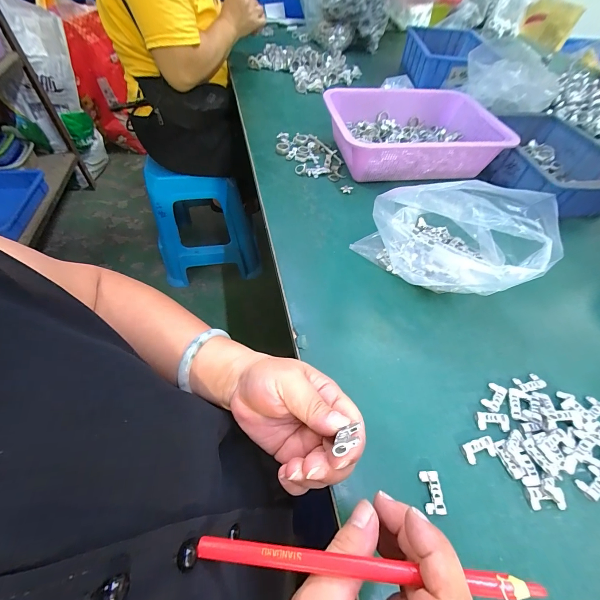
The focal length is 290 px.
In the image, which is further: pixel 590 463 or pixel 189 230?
pixel 189 230

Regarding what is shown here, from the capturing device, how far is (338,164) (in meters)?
0.55

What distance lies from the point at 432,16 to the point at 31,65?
63.27 inches

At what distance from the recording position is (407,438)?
0.27m

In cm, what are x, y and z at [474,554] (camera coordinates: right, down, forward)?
(13.5, 19.7, 22.4)

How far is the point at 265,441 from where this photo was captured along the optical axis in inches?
8.94

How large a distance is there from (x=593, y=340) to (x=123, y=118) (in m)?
2.24

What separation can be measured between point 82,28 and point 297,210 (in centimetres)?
170.3

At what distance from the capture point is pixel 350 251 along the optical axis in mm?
414

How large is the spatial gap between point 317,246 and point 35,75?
1590 mm

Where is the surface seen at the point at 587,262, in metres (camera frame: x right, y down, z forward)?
(0.425, -0.056, 0.427)

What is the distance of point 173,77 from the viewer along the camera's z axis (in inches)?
25.44

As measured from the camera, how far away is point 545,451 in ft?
0.85

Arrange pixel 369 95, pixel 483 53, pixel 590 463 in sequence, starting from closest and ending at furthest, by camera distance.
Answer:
1. pixel 590 463
2. pixel 369 95
3. pixel 483 53

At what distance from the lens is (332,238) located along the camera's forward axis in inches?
16.71

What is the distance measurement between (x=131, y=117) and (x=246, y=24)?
0.40m

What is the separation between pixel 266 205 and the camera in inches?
18.06

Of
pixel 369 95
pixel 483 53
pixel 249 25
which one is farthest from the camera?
pixel 249 25

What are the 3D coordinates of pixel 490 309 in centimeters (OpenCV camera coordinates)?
(24.3, 1.2, 37.0)

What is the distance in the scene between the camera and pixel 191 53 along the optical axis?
25.30 inches

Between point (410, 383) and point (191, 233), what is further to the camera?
point (191, 233)

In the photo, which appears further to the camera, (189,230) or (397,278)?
(189,230)

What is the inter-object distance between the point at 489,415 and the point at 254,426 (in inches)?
8.99
